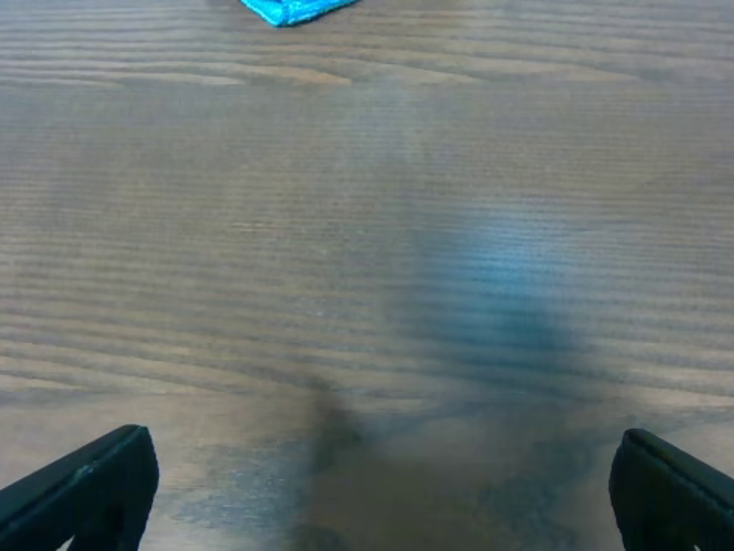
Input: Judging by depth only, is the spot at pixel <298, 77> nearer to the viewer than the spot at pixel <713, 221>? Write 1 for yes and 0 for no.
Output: 0
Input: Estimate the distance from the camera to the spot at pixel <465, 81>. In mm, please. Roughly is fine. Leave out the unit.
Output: 273
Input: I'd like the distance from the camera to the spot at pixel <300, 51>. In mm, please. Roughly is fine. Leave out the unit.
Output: 295
